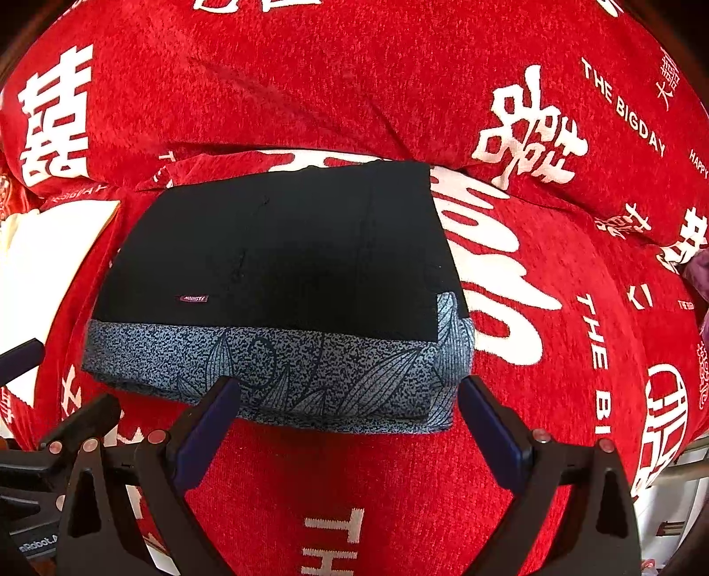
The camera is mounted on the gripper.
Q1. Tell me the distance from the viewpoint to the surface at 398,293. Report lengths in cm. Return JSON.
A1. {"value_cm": 15.2}

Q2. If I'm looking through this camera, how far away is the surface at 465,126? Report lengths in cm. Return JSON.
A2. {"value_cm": 26.5}

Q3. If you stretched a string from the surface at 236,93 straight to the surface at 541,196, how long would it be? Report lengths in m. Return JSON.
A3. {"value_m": 0.459}

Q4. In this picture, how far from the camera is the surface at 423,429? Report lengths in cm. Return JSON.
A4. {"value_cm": 15.7}

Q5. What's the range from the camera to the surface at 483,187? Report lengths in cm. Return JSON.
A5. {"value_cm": 33.1}

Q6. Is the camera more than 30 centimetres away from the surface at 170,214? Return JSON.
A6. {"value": false}

